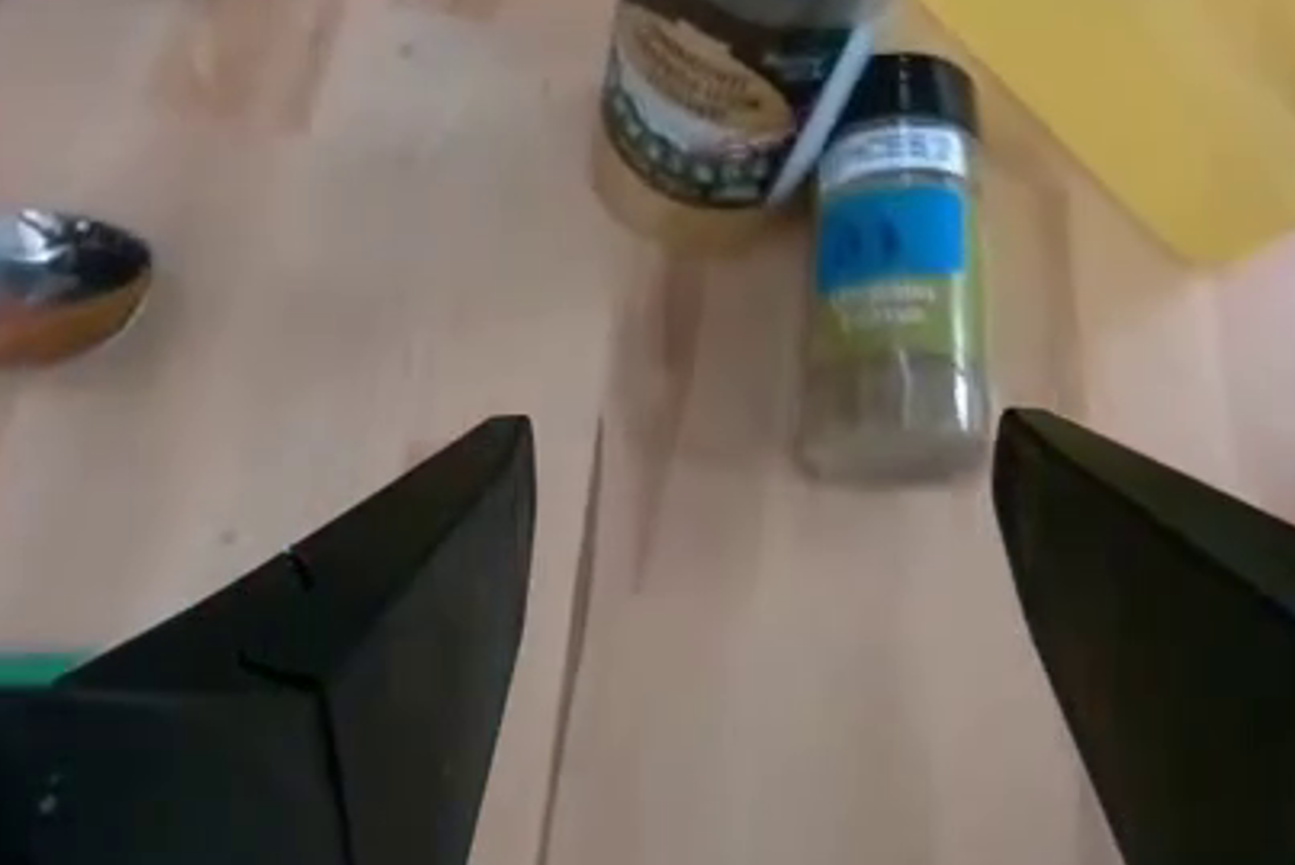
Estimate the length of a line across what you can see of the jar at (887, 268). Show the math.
True size: about 3.9 cm
Edges: (814, 268), (981, 268)
Size in the image = 981 - 814 = 167 px
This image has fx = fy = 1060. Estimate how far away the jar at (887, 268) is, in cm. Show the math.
Depth = focal length * true size / size in the image = 1060 * 3.9 / 167 = 24.8 cm
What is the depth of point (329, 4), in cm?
29.6
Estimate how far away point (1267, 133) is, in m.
0.267
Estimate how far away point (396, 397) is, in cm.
25.1
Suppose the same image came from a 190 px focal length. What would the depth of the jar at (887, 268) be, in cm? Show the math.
Depth = focal length * true size / size in the image = 190 * 3.9 / 167 = 4.4 cm
